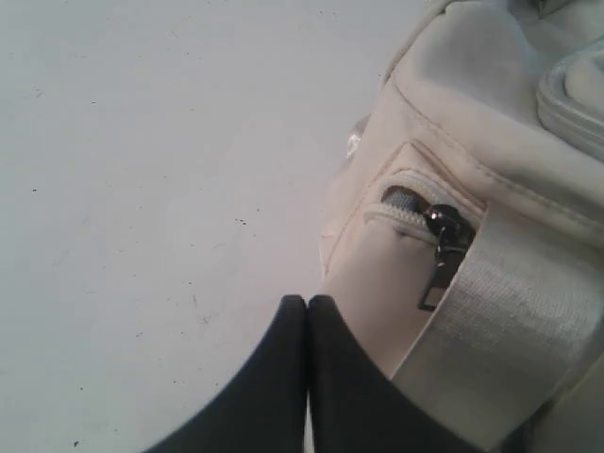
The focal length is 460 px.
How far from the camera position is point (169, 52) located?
51.9 centimetres

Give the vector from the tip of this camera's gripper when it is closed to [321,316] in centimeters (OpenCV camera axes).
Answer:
(0.3, -0.8, -1.8)

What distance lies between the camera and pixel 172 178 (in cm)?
35.6

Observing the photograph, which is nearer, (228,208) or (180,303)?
(180,303)

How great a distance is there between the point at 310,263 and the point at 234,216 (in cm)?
6.8

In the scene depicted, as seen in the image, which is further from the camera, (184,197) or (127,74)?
(127,74)

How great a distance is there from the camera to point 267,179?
14.06 inches

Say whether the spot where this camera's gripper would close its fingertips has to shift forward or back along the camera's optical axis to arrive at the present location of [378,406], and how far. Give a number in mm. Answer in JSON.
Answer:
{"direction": "back", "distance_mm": 49}

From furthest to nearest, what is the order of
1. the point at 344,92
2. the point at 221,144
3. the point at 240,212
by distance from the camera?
the point at 344,92 → the point at 221,144 → the point at 240,212

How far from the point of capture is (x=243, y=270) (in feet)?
0.953

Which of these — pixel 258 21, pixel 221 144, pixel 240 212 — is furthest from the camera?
pixel 258 21

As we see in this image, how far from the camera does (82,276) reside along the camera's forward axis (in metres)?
0.286

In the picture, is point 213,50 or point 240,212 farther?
point 213,50

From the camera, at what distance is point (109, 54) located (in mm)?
511

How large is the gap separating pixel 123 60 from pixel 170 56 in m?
0.049

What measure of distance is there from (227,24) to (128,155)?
0.280m

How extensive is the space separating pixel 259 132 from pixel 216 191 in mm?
85

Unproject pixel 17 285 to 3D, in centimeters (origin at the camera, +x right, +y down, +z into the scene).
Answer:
(-16.9, 4.8, 28.0)

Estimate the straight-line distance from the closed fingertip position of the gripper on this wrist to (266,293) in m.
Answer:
0.160

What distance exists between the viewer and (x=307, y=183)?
0.355 m

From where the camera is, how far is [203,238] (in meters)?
0.311

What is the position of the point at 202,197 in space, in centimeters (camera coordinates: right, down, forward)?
(-7.2, -0.6, 34.1)

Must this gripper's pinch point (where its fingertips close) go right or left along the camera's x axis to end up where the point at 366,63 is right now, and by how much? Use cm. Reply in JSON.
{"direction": "right", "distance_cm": 7.0}

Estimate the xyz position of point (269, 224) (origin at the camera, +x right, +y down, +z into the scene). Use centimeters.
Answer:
(-2.2, 1.3, 32.1)

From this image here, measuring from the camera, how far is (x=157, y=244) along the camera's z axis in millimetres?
306

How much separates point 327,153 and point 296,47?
207 mm
